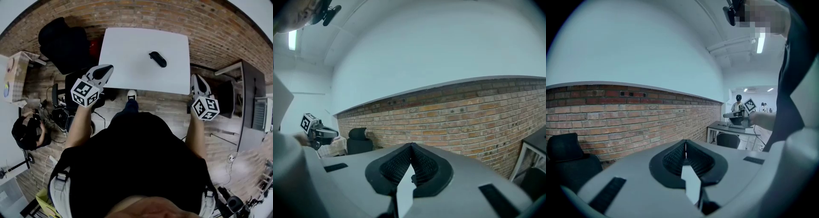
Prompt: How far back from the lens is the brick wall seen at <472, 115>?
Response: about 50.1 cm

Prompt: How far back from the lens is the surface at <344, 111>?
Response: about 129.5 cm

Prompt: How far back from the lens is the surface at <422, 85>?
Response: about 52.8 cm

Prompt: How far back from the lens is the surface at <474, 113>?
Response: about 49.2 cm

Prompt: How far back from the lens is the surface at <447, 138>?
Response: about 59.1 cm

